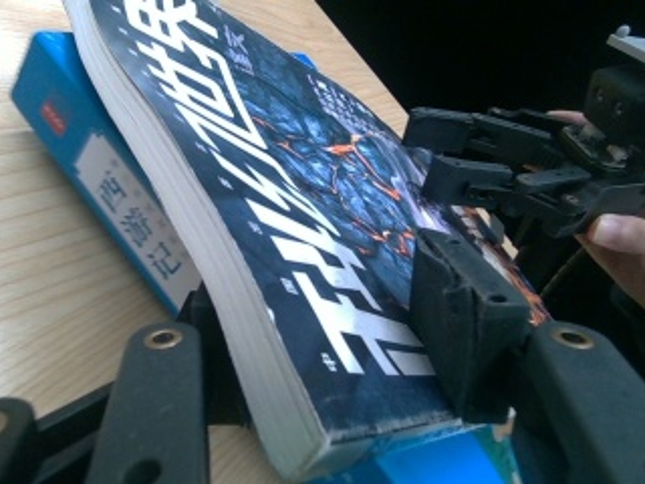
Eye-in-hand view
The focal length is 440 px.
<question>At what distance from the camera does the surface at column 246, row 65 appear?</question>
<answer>About 17cm.</answer>
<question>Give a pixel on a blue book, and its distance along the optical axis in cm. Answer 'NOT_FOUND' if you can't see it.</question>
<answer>column 105, row 190, 13cm</answer>
